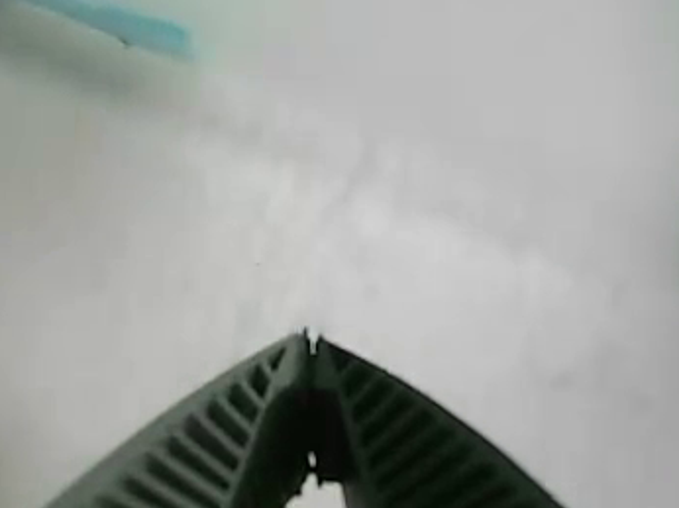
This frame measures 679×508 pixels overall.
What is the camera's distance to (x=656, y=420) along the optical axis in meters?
0.22

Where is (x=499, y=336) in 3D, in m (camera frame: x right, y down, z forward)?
(0.040, 0.021, 0.224)

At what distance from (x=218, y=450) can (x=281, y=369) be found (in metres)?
0.02

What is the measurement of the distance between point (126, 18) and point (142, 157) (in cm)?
3.8

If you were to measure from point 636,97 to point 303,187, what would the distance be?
8.9 cm

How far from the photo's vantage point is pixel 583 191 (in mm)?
224

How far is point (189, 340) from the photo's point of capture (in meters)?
0.23

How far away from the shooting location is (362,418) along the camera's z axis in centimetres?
11.4

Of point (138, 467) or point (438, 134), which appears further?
point (438, 134)

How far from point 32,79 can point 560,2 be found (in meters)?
0.14

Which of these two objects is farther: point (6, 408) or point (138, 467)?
point (6, 408)

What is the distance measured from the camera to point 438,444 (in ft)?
0.35

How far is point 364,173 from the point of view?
0.750 ft

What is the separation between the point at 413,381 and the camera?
0.23m

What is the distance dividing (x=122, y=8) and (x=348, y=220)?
8.4 centimetres

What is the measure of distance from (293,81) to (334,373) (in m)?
0.12

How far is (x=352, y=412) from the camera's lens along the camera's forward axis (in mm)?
115

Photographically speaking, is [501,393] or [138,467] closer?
[138,467]

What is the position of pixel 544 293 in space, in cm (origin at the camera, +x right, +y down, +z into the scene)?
(5.2, 1.0, 22.4)

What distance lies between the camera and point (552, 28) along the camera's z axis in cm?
22.6

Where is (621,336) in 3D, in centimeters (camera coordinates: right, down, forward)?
(7.0, 2.0, 22.2)
